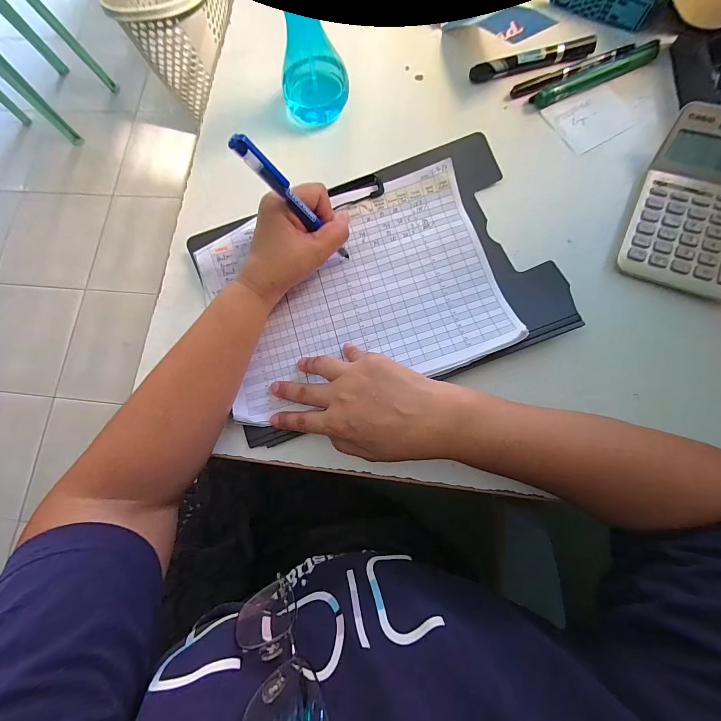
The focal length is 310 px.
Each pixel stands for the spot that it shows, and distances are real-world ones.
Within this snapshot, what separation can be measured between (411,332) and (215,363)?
7.32 inches

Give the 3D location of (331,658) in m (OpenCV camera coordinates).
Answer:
(-0.020, 0.202, 0.211)

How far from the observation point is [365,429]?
244 mm

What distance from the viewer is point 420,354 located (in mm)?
304

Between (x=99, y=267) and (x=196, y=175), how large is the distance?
113.6 cm

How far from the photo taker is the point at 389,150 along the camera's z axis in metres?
0.364

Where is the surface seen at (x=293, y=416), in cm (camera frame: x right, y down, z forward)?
(-6.1, 5.1, 28.5)

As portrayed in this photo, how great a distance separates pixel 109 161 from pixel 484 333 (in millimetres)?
1657

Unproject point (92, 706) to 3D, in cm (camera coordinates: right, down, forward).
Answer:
(-14.3, 18.4, 16.6)

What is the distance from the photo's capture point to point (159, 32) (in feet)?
2.828

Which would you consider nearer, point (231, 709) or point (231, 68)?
point (231, 709)

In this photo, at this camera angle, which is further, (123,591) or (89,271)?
(89,271)

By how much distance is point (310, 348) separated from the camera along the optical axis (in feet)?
1.057

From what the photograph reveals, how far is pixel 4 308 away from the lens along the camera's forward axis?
3.614ft

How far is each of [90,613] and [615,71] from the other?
67.2cm

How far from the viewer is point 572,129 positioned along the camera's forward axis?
0.347m

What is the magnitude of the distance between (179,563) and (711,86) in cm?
86.2

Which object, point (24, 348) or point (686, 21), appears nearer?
point (686, 21)

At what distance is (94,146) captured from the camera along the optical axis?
126.0 cm

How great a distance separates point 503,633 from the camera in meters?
0.205

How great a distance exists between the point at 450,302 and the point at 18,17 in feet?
6.719

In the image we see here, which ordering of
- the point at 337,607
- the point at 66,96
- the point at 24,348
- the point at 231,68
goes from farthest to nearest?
the point at 66,96 → the point at 24,348 → the point at 231,68 → the point at 337,607

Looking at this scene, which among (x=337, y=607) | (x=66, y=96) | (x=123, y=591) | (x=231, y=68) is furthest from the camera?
(x=66, y=96)
